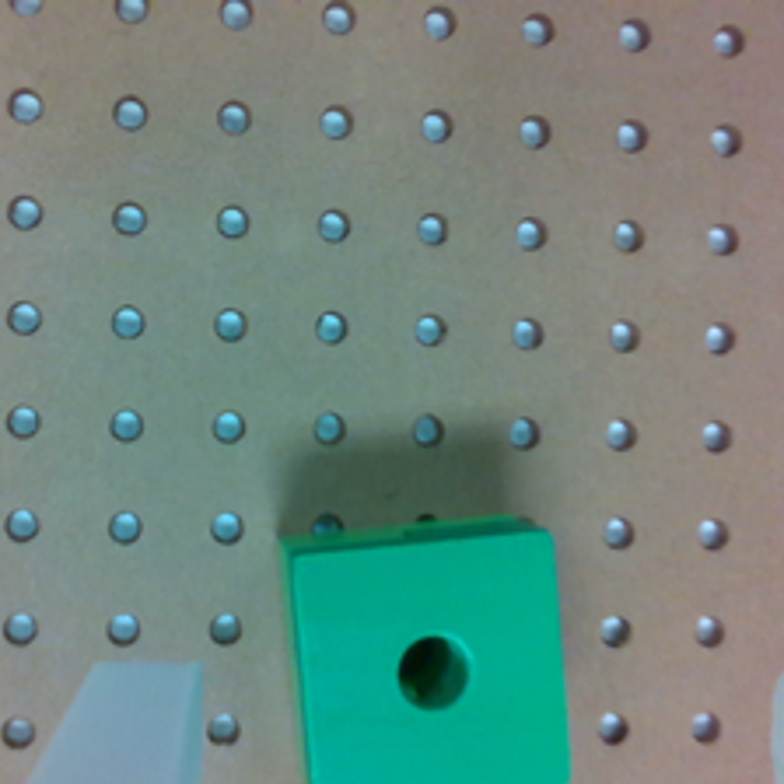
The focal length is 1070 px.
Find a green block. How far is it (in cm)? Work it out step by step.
Location: (425, 624)
Opposite edges: (299, 679), (560, 652)
Apparent size = √((560 − 299)² + (679 − 652)²) = 262 px
Physical size ≈ 6.0 cm
Distance = focal length × physical size / apparent size = 1070 × 6.0 / 262 = 24.5 cm
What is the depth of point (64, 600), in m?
0.265
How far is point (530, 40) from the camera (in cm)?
27.3
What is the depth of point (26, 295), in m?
0.262
